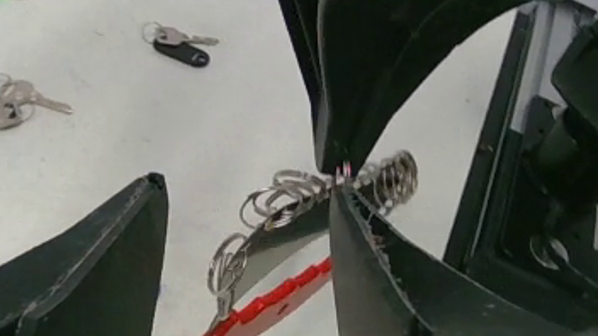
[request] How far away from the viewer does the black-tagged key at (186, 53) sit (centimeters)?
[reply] 54.2 cm
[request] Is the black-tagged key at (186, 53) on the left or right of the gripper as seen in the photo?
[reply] left
